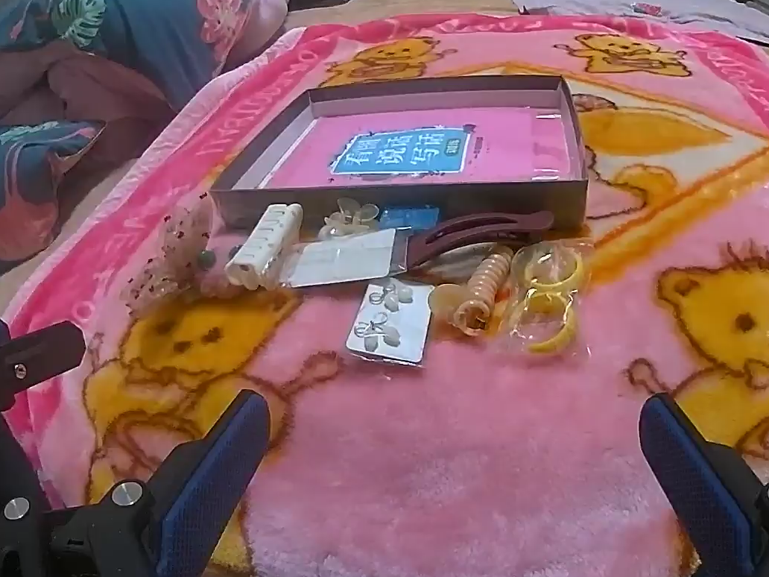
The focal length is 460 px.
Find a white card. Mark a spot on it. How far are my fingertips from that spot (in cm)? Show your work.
Where the fingertips would meet: at (457, 396), depth ~ 12.9 cm
White card: at (390, 331), depth ~ 24.1 cm
Ahead = object depth - fingertip depth = 24.1 - 12.9 = 11.2 cm
Right of the fingertips ~ -3.5 cm
Down from the fingertips ~ -0.4 cm
Distance = sqrt(ahead**2 + right**2 + down**2) = sqrt(11.2**2 + (-3.5)**2 + (-0.4)**2) = 11.7 cm
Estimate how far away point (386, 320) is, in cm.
24.9
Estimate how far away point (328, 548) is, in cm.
18.8
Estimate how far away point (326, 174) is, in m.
0.409
